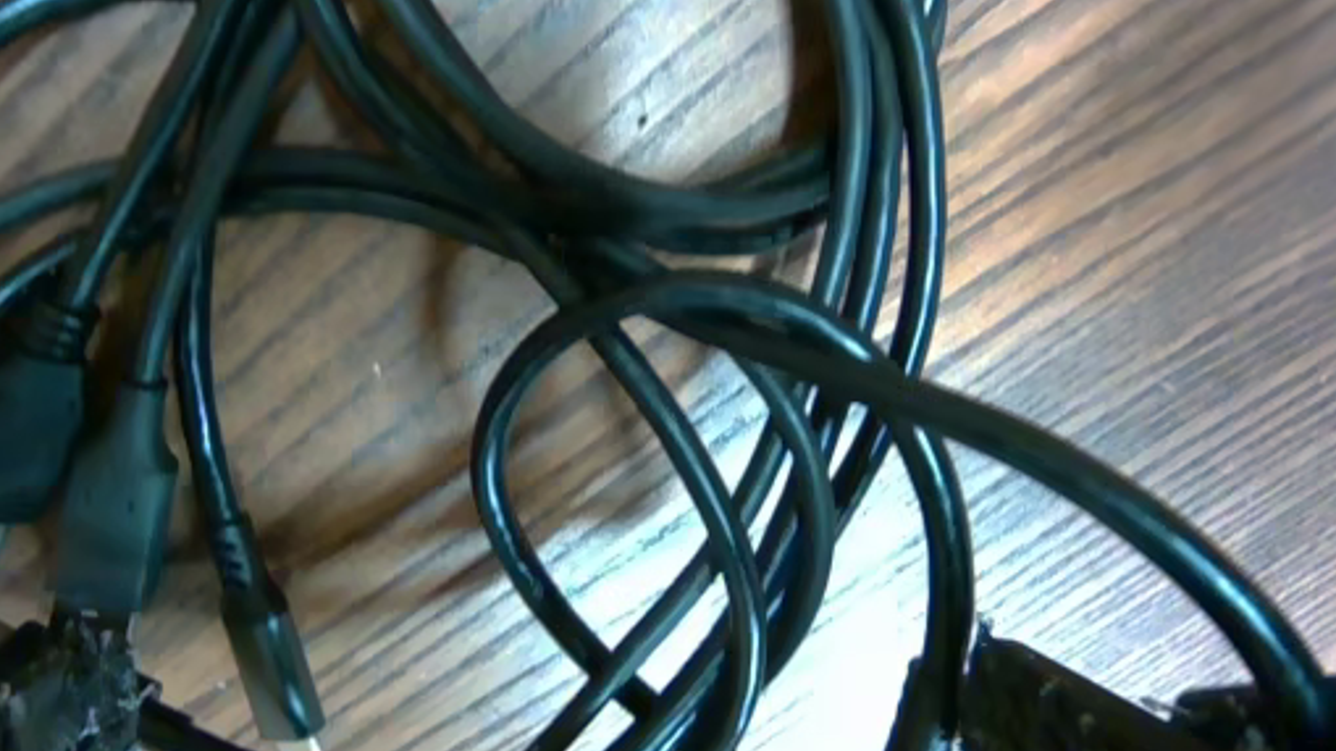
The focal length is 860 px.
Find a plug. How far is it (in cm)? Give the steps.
Pixel: (122, 484)
Edges: (68, 488), (171, 506)
Size in the image = √((171 - 68)² + (506 - 488)²) = 105 px
True size ≈ 1.4 cm
Distance from the camera = focal length × true size / size in the image = 860 × 1.4 / 105 = 11.5 cm
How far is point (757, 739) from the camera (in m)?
0.167
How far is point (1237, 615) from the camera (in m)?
0.074
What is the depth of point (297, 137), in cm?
11.8
